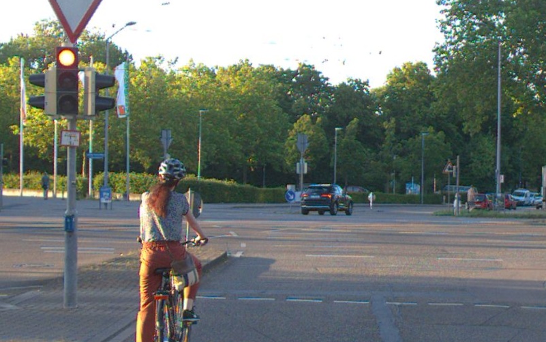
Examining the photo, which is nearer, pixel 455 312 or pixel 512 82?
pixel 455 312

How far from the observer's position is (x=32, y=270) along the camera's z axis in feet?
67.1

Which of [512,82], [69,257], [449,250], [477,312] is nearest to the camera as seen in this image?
[477,312]

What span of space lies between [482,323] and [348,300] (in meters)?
2.86

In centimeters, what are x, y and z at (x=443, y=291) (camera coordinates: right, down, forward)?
(274, 184, 1755)

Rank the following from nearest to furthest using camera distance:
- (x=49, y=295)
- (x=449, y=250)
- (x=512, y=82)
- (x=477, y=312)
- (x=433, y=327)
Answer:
1. (x=433, y=327)
2. (x=477, y=312)
3. (x=49, y=295)
4. (x=449, y=250)
5. (x=512, y=82)

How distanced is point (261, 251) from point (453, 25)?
44613 millimetres

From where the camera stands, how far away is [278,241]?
2977 cm

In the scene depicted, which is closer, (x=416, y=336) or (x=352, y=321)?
(x=416, y=336)

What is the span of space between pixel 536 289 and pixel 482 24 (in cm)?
4409

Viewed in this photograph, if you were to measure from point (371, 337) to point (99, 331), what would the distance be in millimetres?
2963

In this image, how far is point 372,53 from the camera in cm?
3832

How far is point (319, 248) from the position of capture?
27.2 metres

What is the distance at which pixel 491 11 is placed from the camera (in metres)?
65.5

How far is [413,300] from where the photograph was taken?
1600cm

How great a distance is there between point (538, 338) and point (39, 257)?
13931 millimetres

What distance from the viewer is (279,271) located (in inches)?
819

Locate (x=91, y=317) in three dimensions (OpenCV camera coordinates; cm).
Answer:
(-214, 166, 1338)

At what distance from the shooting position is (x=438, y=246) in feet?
93.2

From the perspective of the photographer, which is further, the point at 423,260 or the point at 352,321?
the point at 423,260

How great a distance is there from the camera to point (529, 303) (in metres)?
16.3

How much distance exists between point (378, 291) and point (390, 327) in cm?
395

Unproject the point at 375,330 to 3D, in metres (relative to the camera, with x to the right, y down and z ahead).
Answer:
(1.20, 1.77, 12.75)
